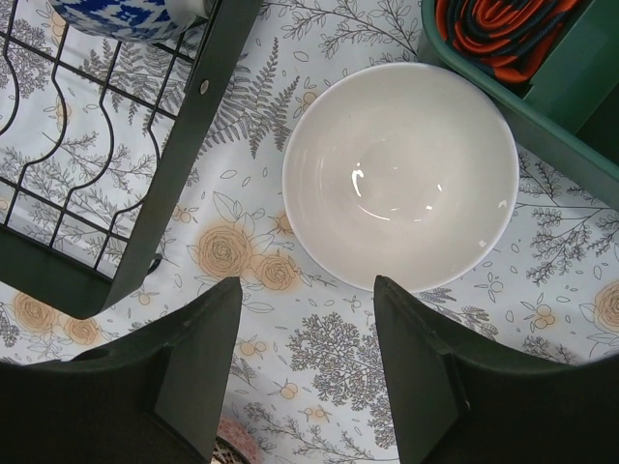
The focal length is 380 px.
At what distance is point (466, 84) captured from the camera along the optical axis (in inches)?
6.88

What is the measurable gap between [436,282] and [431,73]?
104 mm

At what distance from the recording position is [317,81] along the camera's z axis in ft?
0.81

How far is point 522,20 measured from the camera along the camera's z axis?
185 mm

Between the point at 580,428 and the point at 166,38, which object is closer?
the point at 580,428

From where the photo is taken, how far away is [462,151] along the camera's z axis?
0.22 metres

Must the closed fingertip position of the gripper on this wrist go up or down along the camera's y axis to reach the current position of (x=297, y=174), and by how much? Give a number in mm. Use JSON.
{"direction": "up", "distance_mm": 52}

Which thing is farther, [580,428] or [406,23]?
[406,23]

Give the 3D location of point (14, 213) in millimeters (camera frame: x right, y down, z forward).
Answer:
(-230, -18, 292)

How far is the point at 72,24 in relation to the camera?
0.597 feet

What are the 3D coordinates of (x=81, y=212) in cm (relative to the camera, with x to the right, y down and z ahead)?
(-17.2, -1.8, 28.5)

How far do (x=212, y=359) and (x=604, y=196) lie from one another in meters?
0.23

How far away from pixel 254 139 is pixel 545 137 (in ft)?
0.56

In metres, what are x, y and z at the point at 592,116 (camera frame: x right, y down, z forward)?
(0.171, -0.072, 0.227)

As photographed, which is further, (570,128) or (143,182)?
(143,182)

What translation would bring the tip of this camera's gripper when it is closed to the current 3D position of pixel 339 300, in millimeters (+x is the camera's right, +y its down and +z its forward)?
(23, 27, 127)

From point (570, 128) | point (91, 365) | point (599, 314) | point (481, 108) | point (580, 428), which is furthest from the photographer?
point (599, 314)

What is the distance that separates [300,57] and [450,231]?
14.5 centimetres

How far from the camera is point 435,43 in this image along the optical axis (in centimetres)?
15.7

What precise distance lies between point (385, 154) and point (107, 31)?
16.9 centimetres

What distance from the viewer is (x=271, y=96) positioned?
0.25m

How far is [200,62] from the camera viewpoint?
187mm

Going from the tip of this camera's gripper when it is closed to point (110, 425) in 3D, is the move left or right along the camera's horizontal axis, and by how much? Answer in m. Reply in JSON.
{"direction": "left", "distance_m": 0.028}

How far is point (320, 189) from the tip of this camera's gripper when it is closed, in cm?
9.4

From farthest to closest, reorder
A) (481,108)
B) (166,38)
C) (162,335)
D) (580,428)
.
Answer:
(166,38) → (481,108) → (162,335) → (580,428)

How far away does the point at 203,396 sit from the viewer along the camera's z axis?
98 millimetres

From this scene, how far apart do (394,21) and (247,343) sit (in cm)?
24.5
